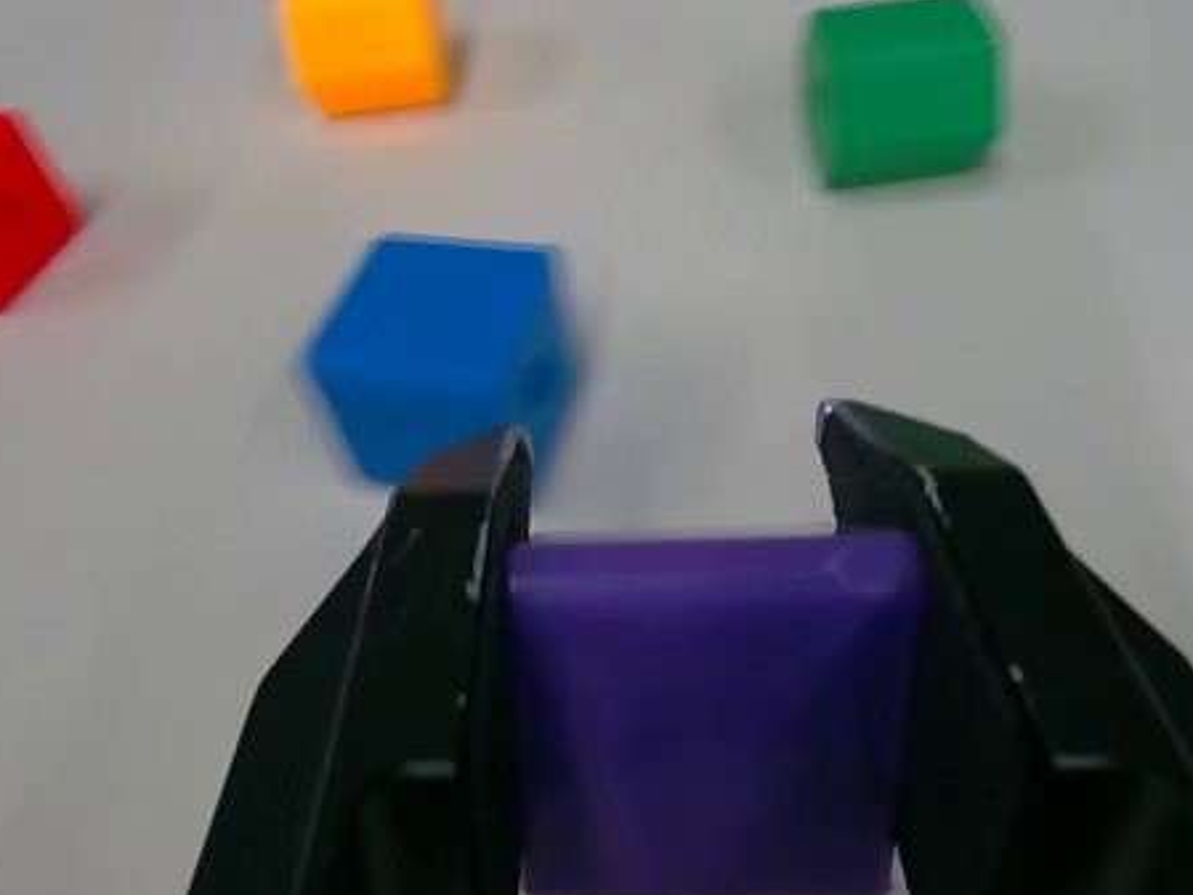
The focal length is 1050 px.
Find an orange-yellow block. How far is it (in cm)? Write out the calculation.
Pixel: (360, 19)
Endpoints: (284, 50), (441, 21)
Apparent size = sqrt((441 - 284)^2 + (50 - 21)^2) = 160 px
Physical size ≈ 3.5 cm
Depth = focal length * physical size / apparent size = 1050 * 3.5 / 160 = 23.0 cm
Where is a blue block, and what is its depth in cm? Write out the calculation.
Pixel: (445, 346)
Endpoints: (309, 370), (568, 337)
Apparent size = sqrt((568 - 309)^2 + (370 - 337)^2) = 261 px
Physical size ≈ 3.9 cm
Depth = focal length * physical size / apparent size = 1050 * 3.9 / 261 = 15.7 cm
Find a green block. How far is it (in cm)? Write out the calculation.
Pixel: (904, 81)
Endpoints: (895, 2), (917, 176)
Apparent size = sqrt((917 - 895)^2 + (176 - 2)^2) = 175 px
Physical size ≈ 3.2 cm
Depth = focal length * physical size / apparent size = 1050 * 3.2 / 175 = 19.2 cm
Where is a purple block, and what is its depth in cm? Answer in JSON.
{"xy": [710, 683], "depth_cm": 7.3}
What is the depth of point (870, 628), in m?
0.070
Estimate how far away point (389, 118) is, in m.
0.248
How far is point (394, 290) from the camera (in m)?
0.153
